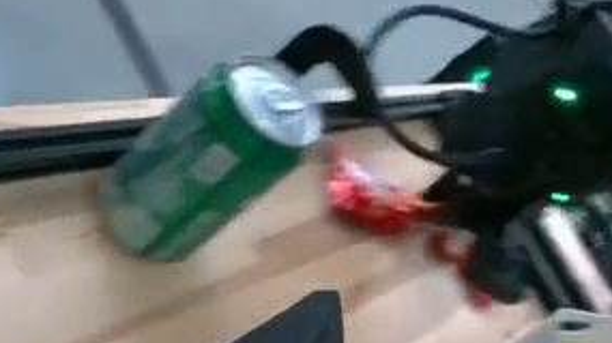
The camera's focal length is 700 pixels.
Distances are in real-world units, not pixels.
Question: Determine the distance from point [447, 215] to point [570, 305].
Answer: Roughly 0.235 m.

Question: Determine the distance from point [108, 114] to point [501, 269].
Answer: Roughly 0.268 m.

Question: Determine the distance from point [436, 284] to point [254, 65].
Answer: Roughly 0.298 m.

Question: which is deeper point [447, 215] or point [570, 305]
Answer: Point [570, 305].

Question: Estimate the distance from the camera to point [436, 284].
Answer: Roughly 0.578 m.

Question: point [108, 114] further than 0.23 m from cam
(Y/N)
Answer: Y.

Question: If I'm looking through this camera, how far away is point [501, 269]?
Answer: Roughly 0.464 m.

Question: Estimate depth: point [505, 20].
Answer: Roughly 4.130 m.

